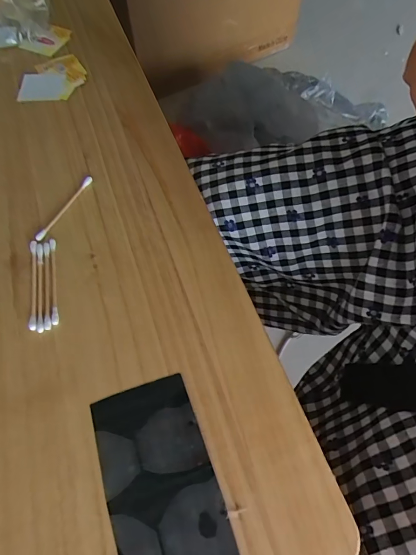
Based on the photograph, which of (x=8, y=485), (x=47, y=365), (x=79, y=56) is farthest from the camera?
(x=79, y=56)

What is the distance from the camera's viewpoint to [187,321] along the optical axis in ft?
0.830

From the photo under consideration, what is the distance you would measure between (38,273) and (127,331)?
0.274 feet

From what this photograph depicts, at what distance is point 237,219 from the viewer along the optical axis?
1.051 feet

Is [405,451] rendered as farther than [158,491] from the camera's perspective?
Yes

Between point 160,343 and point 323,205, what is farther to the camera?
point 323,205

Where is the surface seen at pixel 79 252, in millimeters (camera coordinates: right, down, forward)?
(-100, -20, 279)

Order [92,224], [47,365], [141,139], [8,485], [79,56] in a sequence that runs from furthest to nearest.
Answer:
[79,56]
[141,139]
[92,224]
[47,365]
[8,485]

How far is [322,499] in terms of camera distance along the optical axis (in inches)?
8.07

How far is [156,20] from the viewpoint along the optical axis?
1038 mm

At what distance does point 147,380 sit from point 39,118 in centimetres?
28.4

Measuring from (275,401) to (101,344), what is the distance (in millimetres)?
120

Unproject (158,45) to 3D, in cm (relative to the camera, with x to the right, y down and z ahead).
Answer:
(-16.2, -76.3, 118.0)

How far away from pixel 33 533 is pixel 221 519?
10.2 centimetres

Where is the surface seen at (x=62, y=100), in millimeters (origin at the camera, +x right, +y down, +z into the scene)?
(-148, -181, 366)

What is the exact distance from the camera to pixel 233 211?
31.8 cm

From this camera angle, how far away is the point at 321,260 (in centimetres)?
32.4

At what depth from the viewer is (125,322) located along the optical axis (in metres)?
0.251

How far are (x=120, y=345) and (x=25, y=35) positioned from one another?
0.392 m

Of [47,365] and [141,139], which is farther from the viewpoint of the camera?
[141,139]

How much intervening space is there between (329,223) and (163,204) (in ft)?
0.462

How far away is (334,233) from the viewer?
30.8cm

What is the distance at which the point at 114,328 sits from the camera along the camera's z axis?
0.817 feet
